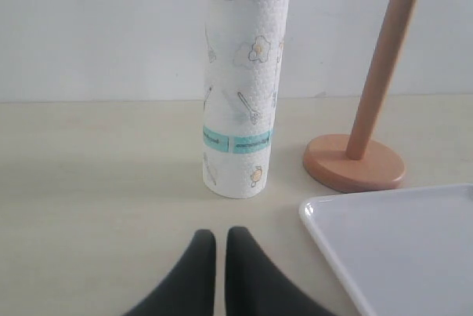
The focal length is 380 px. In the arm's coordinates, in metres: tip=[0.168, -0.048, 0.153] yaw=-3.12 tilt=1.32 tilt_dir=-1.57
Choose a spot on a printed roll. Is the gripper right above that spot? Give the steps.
Printed roll: at (242, 102)
Spot straight below the gripper: below the picture
Error right in the picture ≈ 0.026 m
Error up in the picture ≈ 0.275 m
Picture right, in the arm's axes = (cos(yaw), sin(yaw)) = (cos(-3.12), sin(-3.12)) = (-1.000, -0.022)
Picture up, in the arm's axes = (-sin(yaw), cos(yaw)) = (0.022, -1.000)
Move = error right · picture right + error up · picture up = 0.026 · (-1.000, -0.022) + 0.275 · (0.022, -1.000) = (-0.020, -0.276) m
Goal = tip + move = (0.168, -0.048) + (-0.020, -0.276) = (0.148, -0.324) m
Distance to move = √((-0.020)² + (-0.276)²) = 0.277 m
Lined up (within 0.02 m)? 0.277 ≥ 0.02, so no
